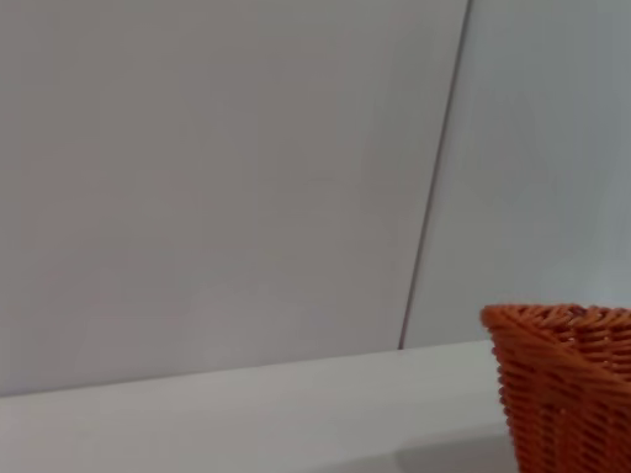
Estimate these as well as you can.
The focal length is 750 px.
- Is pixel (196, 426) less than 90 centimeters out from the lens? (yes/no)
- Yes.
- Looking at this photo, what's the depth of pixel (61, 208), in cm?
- 47.2 centimeters.
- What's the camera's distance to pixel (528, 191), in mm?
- 655 millimeters.
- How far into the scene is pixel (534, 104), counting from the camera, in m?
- 0.624 meters.
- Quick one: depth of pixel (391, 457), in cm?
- 48.3 centimeters.
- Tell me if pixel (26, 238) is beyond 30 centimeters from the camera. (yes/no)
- Yes.
